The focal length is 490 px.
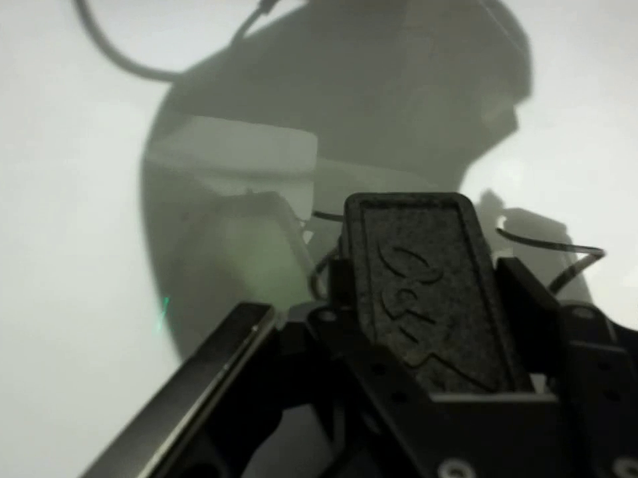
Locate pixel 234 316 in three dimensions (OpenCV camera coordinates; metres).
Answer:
(-0.020, 0.019, 0.120)

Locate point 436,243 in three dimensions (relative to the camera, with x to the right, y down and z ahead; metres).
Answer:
(0.043, 0.002, 0.178)

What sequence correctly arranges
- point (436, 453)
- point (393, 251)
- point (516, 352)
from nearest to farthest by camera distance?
point (436, 453), point (516, 352), point (393, 251)

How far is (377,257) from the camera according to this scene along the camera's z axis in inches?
6.89

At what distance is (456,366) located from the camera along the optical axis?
5.67 inches

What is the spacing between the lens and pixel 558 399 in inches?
3.72

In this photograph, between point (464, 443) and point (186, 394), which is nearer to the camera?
point (464, 443)

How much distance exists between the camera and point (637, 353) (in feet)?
0.371

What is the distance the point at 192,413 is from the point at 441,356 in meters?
0.083

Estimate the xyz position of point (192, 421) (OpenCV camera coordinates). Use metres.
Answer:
(-0.022, 0.032, 0.087)

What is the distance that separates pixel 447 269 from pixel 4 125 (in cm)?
25.3

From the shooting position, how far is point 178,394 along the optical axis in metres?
0.095

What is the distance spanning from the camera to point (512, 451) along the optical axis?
81 mm

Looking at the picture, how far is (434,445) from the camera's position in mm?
72

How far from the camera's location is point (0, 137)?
0.898 feet

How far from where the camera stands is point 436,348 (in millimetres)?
149

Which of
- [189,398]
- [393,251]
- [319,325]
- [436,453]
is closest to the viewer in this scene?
[436,453]

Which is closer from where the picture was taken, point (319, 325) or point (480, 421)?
point (480, 421)

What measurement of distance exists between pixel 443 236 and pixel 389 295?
0.116ft

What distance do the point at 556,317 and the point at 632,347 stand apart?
1.8 centimetres

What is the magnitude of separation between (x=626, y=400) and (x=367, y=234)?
4.32 inches

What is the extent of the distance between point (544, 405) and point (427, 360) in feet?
0.185

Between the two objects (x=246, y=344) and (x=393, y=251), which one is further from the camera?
(x=393, y=251)
